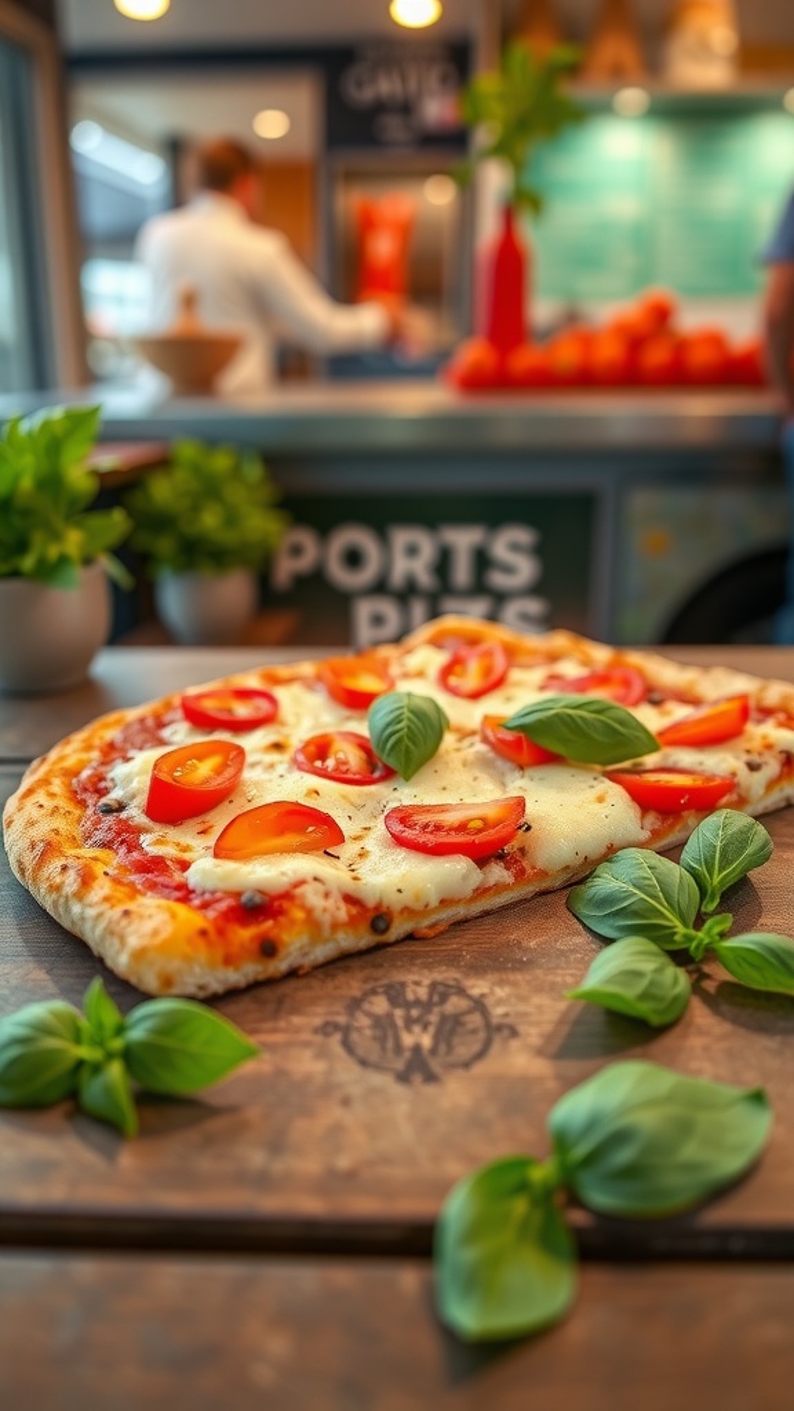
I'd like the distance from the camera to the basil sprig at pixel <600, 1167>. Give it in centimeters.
Roughly 41.8 centimeters.
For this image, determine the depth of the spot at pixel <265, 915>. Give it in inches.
Its depth is about 18.6 inches.
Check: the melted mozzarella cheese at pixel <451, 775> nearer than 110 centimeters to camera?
yes
